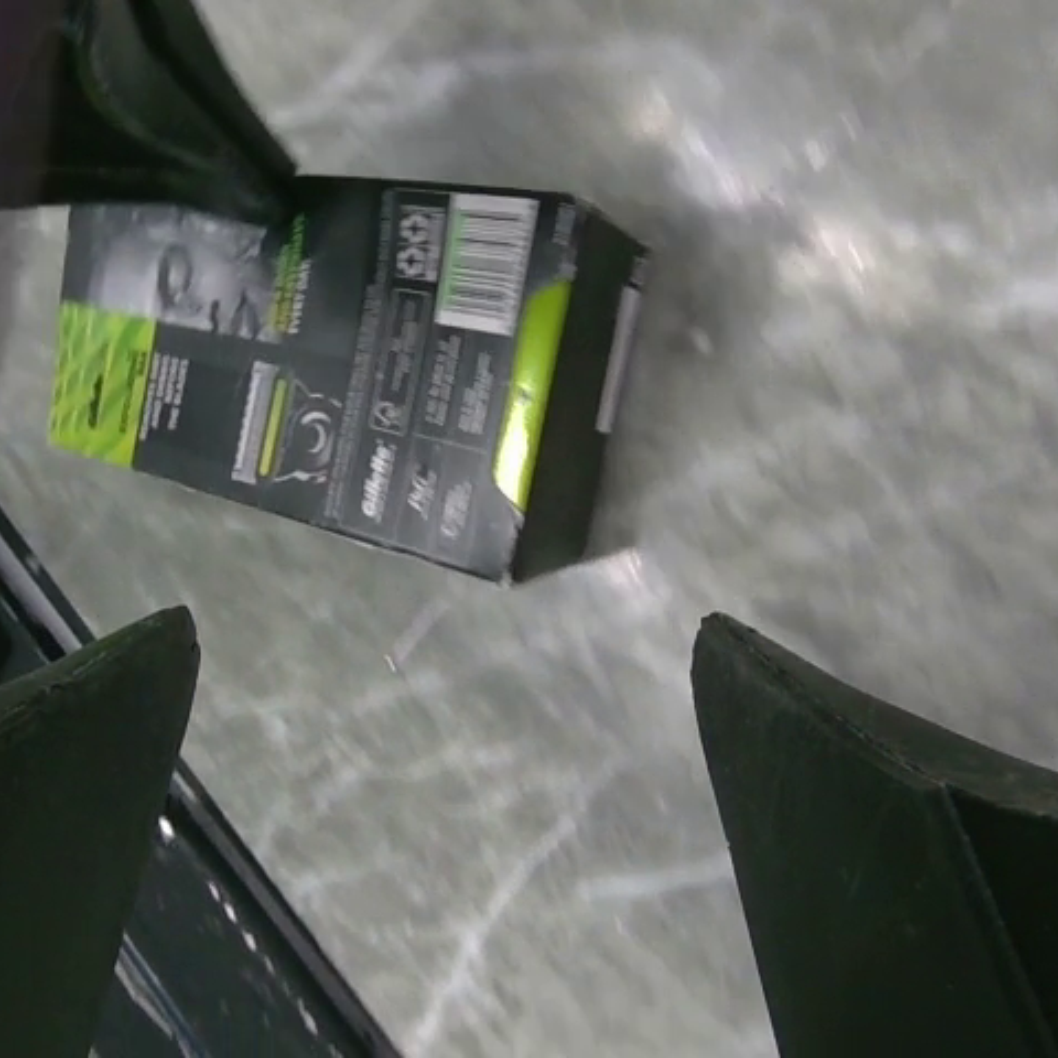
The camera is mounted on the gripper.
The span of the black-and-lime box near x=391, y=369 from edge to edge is 9.4cm.
